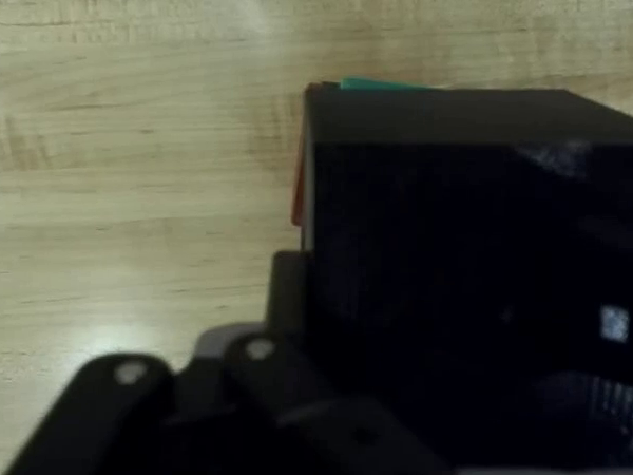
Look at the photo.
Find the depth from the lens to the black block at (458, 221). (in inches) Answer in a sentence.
The photo places the black block at (458, 221) at a depth of 5.3 in.
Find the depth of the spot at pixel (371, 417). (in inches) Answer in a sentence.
The photo places the spot at pixel (371, 417) at a depth of 3.8 in.
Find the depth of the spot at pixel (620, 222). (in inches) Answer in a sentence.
The photo places the spot at pixel (620, 222) at a depth of 5.3 in.
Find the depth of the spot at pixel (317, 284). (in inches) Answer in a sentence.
The photo places the spot at pixel (317, 284) at a depth of 5.4 in.
